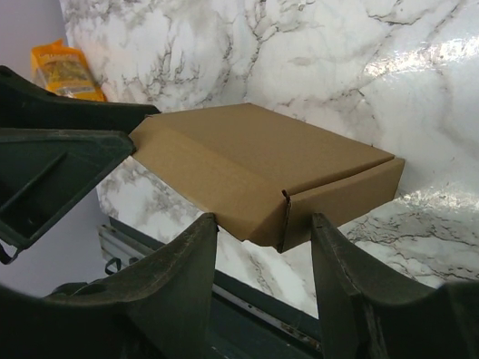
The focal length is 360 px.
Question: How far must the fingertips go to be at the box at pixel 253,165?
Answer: About 2.6 centimeters from the box at pixel 253,165.

